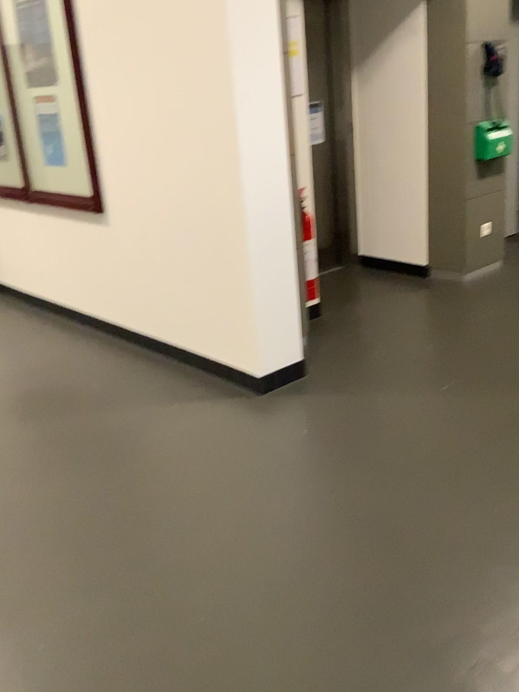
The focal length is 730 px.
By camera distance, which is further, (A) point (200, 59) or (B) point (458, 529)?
(A) point (200, 59)

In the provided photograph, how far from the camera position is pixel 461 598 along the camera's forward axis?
215 centimetres

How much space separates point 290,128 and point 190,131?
1.07m

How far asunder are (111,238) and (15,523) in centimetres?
191

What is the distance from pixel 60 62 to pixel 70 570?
9.38ft

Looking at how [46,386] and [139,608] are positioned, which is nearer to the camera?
[139,608]

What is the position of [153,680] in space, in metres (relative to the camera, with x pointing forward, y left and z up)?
(1.97, 0.28, -0.87)

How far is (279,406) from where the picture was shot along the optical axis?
3511 millimetres

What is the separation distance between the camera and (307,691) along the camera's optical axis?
6.17ft

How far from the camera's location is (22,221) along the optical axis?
501cm

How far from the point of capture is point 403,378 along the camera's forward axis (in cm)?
371

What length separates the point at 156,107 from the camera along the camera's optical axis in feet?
11.5

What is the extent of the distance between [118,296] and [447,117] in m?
2.47

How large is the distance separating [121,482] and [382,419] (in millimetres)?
1166

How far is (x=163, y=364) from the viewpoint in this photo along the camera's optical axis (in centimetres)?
412

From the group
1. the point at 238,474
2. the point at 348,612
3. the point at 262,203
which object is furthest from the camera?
the point at 262,203

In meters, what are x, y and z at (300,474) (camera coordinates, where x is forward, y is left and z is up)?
(2.90, -0.16, -0.50)

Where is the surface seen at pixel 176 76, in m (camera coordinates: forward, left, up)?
(3.31, 0.38, 1.24)

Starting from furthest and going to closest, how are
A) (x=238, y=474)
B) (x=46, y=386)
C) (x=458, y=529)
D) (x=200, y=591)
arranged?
1. (x=46, y=386)
2. (x=238, y=474)
3. (x=458, y=529)
4. (x=200, y=591)

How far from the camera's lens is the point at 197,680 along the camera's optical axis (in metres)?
1.95

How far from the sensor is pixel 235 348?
3.57m

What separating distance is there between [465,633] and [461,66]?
3873mm

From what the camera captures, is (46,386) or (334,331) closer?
(46,386)
